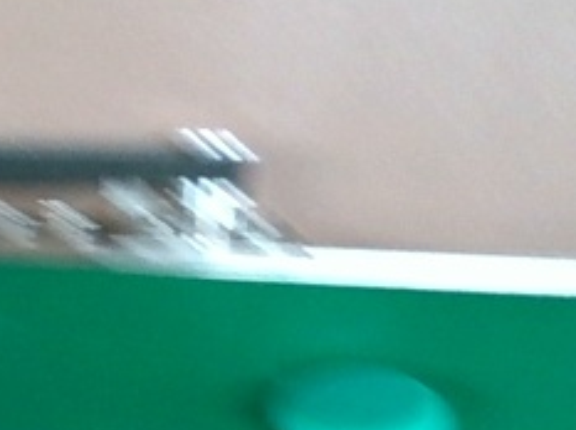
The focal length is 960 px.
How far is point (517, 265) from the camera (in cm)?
31.1
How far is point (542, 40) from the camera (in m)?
0.293
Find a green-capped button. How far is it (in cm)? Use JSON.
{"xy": [359, 413], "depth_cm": 23.9}
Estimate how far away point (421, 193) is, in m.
0.303
